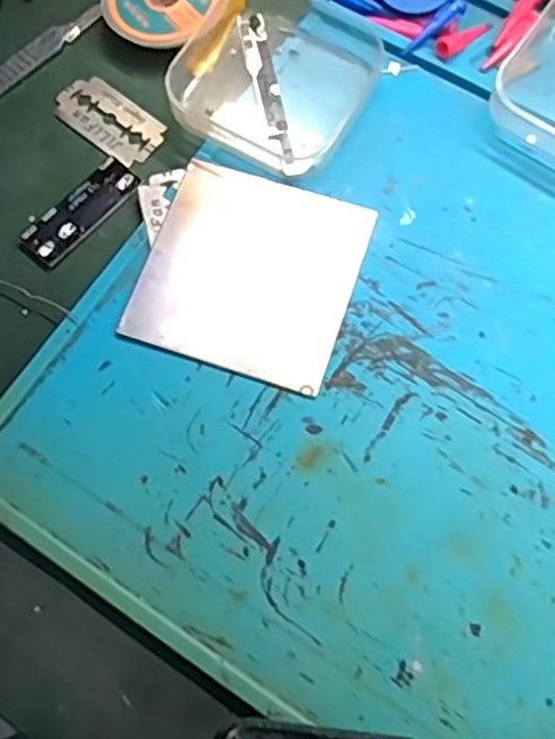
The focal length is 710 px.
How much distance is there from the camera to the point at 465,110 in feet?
0.81

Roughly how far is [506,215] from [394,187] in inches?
1.53

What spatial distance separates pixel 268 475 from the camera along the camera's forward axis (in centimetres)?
21.3

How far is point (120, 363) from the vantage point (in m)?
0.23

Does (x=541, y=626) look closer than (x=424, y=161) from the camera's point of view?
Yes

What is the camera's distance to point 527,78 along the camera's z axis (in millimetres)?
245

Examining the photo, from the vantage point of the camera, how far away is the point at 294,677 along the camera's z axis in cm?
19.7

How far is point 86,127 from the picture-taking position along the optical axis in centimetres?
25.2

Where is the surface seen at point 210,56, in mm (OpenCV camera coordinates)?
(-24, -113, 252)

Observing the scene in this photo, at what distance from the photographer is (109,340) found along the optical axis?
0.23 m

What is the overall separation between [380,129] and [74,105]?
110 millimetres

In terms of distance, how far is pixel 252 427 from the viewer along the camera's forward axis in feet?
0.71

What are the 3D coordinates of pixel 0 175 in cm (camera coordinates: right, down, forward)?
(-9.8, -6.9, 25.0)

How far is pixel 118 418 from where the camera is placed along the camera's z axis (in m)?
0.22

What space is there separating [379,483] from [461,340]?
5.3 centimetres

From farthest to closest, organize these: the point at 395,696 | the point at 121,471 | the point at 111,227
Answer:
the point at 111,227 > the point at 121,471 > the point at 395,696

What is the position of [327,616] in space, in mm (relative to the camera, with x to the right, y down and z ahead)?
(14, 69, 201)

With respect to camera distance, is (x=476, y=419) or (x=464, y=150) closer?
(x=476, y=419)

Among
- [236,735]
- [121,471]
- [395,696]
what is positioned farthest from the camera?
[121,471]

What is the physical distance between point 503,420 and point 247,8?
0.576 feet

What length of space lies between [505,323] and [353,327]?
49 mm

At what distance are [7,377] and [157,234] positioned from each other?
6.6 cm
